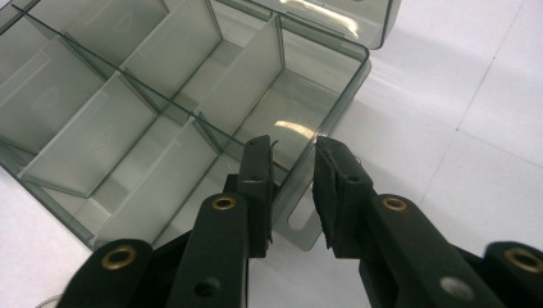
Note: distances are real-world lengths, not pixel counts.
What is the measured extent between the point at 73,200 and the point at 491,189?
8.53 inches

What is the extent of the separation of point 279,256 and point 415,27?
156 millimetres

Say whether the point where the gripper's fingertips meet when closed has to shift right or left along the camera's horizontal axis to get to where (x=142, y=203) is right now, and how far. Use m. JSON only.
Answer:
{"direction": "left", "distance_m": 0.062}

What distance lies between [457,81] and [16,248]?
258 mm

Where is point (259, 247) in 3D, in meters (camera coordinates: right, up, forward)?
(-0.003, -0.026, 0.077)

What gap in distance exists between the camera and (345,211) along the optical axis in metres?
0.074

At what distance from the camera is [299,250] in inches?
5.19

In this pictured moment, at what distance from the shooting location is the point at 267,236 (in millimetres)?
78

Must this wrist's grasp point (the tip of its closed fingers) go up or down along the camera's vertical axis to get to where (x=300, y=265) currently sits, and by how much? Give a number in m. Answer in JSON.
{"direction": "down", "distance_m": 0.045}

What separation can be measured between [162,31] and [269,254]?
0.123m

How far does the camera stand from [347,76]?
161mm

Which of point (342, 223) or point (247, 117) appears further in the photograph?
point (247, 117)

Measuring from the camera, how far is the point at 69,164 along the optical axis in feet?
0.434

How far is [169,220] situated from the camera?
14.4 cm

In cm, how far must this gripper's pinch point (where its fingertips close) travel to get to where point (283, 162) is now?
3.6

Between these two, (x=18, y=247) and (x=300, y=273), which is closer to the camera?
(x=300, y=273)

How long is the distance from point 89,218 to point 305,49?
0.157 meters

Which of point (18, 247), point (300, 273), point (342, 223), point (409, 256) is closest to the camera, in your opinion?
point (409, 256)

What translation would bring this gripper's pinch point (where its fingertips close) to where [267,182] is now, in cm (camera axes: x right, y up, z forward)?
(-1.0, -0.1, -3.8)

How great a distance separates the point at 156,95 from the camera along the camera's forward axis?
12.7 cm

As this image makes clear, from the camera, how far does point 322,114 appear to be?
15.5 cm

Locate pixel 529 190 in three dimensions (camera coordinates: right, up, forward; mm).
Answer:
(121, -17, 129)

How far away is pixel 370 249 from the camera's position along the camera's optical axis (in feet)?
0.221

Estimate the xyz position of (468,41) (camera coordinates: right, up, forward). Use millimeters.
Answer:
(115, 65, 161)

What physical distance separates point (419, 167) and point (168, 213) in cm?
12.8

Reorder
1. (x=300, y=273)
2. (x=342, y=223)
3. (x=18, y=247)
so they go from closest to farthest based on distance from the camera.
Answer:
1. (x=342, y=223)
2. (x=300, y=273)
3. (x=18, y=247)
